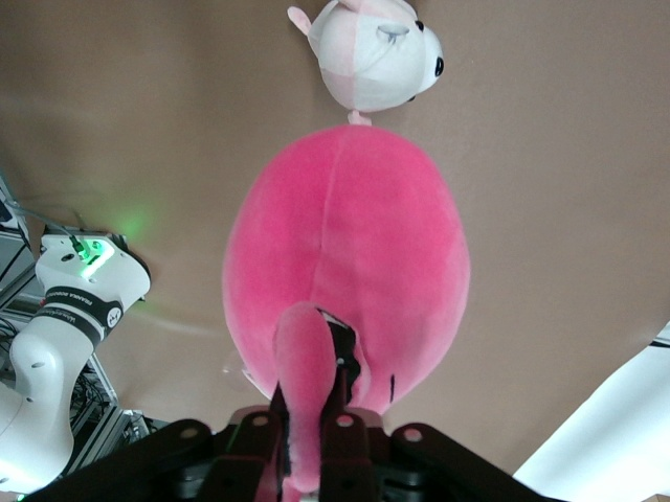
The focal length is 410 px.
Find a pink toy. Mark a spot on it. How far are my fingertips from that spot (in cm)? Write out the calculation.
Where the fingertips would meet: at (312, 408), depth ≈ 16.4 cm
Pink toy: at (348, 237), depth ≈ 17.6 cm
Ahead = object depth − fingertip depth = 17.6 − 16.4 = 1.2 cm
Right of the fingertips ≈ 1.5 cm
Down from the fingertips ≈ -7.0 cm
Straight-line distance = √(ahead² + right² + down²) = √(1.2² + 1.5² + (-7.0)²) = 7.3 cm
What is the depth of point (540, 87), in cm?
46.4
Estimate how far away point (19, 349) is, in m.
0.556
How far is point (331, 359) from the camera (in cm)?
13.5
